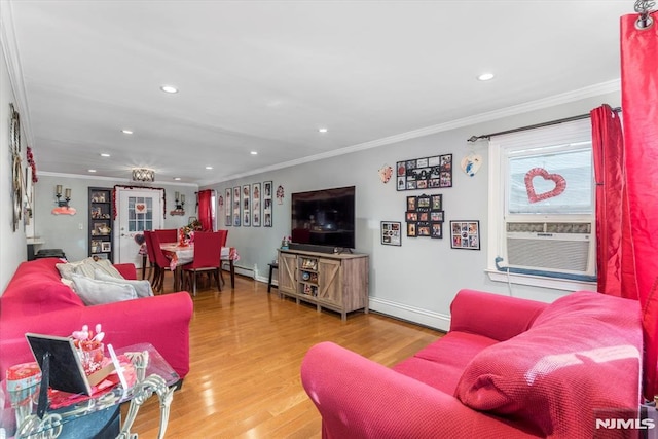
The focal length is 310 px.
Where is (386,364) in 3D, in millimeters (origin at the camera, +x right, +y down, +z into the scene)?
(481, 1223, 2621)

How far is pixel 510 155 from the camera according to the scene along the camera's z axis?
2.87 metres

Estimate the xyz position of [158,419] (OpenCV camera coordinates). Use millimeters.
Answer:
(-1049, 1235, 1915)

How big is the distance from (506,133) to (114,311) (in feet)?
11.1

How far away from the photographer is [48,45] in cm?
178

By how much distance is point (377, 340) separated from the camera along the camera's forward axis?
3.14 metres

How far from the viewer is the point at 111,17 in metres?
1.55

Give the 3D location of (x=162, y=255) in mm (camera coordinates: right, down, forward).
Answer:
(-2786, 604, 5215)

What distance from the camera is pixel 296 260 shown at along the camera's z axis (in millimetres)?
4484

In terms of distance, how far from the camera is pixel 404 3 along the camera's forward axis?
1460 mm

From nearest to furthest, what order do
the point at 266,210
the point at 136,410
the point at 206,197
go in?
1. the point at 136,410
2. the point at 266,210
3. the point at 206,197

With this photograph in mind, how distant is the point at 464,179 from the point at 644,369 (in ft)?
7.71

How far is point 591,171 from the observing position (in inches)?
95.0

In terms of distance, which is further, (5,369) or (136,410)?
(5,369)

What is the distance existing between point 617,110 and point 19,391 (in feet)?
12.2

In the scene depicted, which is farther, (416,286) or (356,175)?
(356,175)

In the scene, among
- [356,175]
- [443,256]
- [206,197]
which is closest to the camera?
[443,256]

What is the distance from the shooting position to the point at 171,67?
80.5 inches

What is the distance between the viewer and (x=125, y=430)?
138 centimetres

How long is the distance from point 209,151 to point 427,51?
358cm

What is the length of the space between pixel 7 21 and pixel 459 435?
2550 millimetres

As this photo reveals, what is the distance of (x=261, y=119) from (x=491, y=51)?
208 cm

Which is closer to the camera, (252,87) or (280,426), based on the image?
(280,426)
